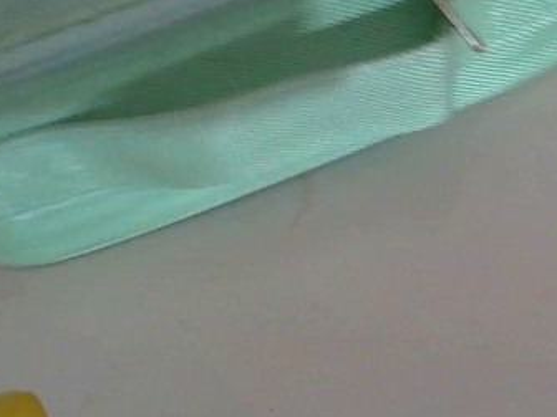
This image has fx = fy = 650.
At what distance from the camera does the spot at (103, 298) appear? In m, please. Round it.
0.23

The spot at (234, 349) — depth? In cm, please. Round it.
20

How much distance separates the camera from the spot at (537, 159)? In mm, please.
211

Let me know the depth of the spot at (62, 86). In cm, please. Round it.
17

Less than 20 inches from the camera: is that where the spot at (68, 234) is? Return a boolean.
True

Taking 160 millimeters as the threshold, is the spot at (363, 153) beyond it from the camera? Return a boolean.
True

